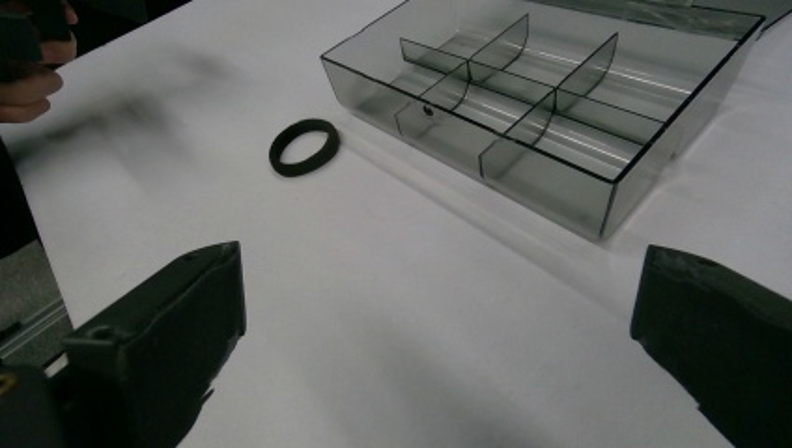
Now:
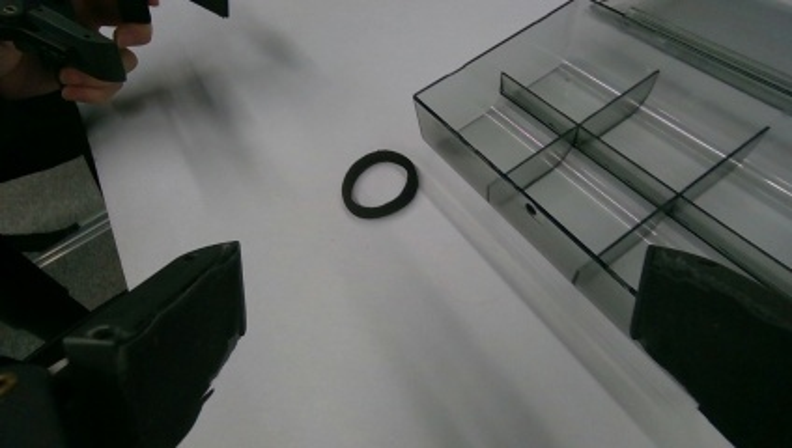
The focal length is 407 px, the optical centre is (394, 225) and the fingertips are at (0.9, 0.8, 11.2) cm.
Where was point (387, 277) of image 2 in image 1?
[317, 216]
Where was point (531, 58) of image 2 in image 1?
[427, 29]
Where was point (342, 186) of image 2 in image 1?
[270, 154]
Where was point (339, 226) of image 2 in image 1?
[271, 188]
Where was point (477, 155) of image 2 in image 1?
[383, 86]
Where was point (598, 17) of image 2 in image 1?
out of view
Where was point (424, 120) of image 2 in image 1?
[334, 77]
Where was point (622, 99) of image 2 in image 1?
[504, 41]
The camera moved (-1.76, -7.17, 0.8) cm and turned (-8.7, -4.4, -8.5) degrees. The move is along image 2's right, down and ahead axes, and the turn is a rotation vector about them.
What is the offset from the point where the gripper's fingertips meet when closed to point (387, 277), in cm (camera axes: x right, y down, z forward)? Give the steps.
In image 1: (317, 216)
Lens distortion: small
With the camera's turn undone = (317, 216) rotated by (8.7, 4.4, 8.5) degrees = (355, 145)
Disparity in y = 145 - 277 = -132 px
Pixels from centre = 145 - 225 = -80 px
Depth = (focal length * move down - pixels from centre * move ahead) / disparity = (407 * (-7.17) - (-80) * 0.8) / (-132) = (-2918.19 - (-64)) / (-132) = -2854.19 / (-132) = 21.6 cm
Right of the camera = (x - centre x) * depth / focal length = (387 - 394) * 21.6 / 407 = -0.4 cm
Down from the camera = (y - centre y) * depth / focal length = (277 - 225) * 21.6 / 407 = 2.8 cm
Offset = (right, down, depth) - fingertips = (-0.4, 2.8, 21.6) - (0.9, 0.8, 11.2) = (-1.3, 2.0, 10.4) cm
Between the fingers? no
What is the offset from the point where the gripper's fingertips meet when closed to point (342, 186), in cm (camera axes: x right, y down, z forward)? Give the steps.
In image 1: (270, 154)
Lens distortion: small
With the camera's turn undone = (270, 154) rotated by (8.7, 4.4, 8.5) degrees = (316, 74)
Disparity in y = 74 - 186 = -112 px
Pixels from centre = 74 - 225 = -151 px
Depth = (focal length * move down - pixels from centre * move ahead) / disparity = (407 * (-7.17) - (-151) * 0.8) / (-112) = (-2918.19 - (-120.8)) / (-112) = -2797.39 / (-112) = 25.0 cm
Right of the camera = (x - centre x) * depth / focal length = (342 - 394) * 25.0 / 407 = -3.2 cm
Down from the camera = (y - centre y) * depth / focal length = (186 - 225) * 25.0 / 407 = -2.4 cm
Offset = (right, down, depth) - fingertips = (-3.2, -2.4, 25.0) - (0.9, 0.8, 11.2) = (-4.1, -3.2, 13.8) cm
Between the fingers? no
